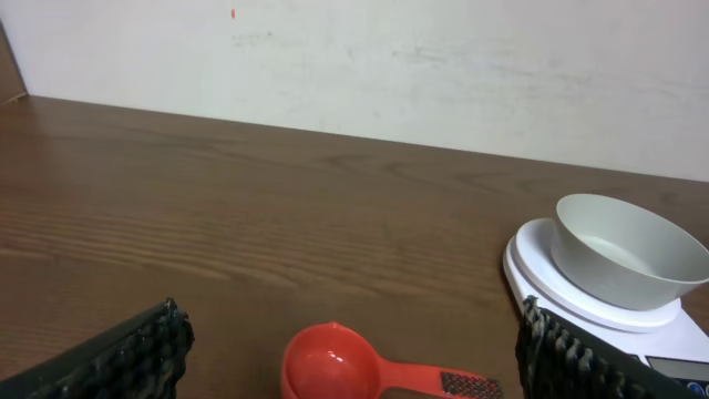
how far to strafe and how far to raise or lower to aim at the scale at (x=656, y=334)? right by 24.6 centimeters / down by 15.6 centimeters
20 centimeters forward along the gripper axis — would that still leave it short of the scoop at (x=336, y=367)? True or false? false
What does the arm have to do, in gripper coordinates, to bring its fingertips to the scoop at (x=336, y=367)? left by 1.4 centimeters / down by 14.1 centimeters / forward by 10.1 centimeters
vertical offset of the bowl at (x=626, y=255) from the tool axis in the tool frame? down by 12.8 centimeters
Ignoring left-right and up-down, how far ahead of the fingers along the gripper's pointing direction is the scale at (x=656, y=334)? 14.4 centimeters
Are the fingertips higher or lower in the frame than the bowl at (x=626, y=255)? lower
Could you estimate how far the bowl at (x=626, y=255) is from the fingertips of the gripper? 36.3 centimeters
